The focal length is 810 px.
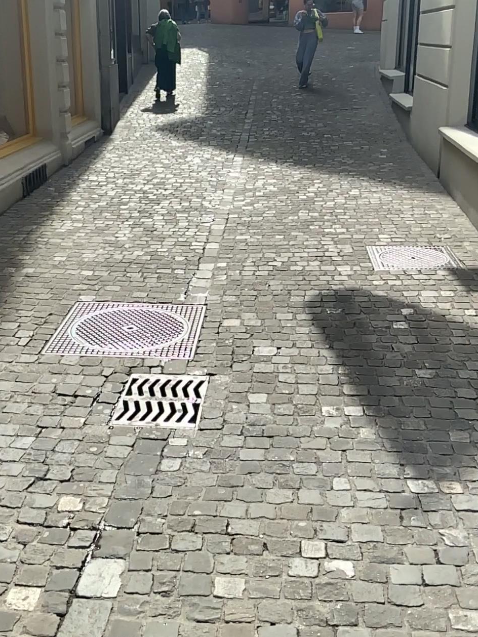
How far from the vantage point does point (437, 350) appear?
424cm

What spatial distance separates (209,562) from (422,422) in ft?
4.24

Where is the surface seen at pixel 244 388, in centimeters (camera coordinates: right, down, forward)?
(2, 32, 383)

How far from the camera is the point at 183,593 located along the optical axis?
243 cm

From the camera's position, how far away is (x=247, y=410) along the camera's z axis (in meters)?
3.60

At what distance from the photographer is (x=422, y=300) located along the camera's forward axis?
16.3 ft

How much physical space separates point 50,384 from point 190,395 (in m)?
0.68

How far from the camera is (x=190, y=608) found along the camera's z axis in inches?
93.1

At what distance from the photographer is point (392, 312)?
4782mm

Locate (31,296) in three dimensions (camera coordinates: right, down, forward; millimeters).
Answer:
(-1239, -127, 4788)

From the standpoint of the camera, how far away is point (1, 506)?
2843mm

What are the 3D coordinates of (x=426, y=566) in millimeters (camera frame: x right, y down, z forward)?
(567, 749, 2553)

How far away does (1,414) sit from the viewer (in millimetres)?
3534

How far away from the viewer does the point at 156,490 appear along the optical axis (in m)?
2.97
